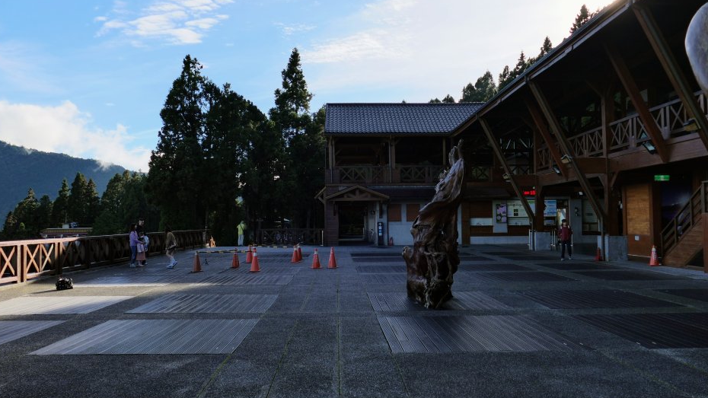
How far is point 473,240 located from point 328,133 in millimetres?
10865

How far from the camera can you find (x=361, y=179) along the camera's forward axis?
2471 cm

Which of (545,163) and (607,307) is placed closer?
(607,307)

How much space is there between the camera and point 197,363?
452 cm

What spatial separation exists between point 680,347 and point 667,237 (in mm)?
11077

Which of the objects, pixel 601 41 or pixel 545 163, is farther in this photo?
pixel 545 163

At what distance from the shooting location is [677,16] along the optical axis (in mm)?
11015

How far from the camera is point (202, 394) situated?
12.2 feet

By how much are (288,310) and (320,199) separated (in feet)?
62.7

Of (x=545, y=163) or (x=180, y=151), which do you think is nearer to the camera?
(x=545, y=163)

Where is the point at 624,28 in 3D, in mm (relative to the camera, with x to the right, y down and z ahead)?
(7545, -4767, 11324)

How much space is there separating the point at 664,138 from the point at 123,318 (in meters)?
14.9

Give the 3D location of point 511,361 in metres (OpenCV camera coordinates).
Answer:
(1.80, 1.87, 4.63)

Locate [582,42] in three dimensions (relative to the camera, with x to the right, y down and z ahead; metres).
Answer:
(6.52, -4.46, 11.55)

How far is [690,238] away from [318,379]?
45.3 feet

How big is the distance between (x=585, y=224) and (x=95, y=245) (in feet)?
83.1

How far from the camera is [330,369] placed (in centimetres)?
435

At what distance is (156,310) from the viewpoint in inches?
286

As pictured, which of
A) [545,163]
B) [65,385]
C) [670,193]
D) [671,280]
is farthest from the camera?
[545,163]

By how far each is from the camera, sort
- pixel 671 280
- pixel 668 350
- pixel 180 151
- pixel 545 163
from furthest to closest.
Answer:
pixel 180 151 > pixel 545 163 > pixel 671 280 > pixel 668 350

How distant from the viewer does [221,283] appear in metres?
10.5

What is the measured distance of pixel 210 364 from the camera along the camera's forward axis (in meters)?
4.47

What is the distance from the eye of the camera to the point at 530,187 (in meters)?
20.8
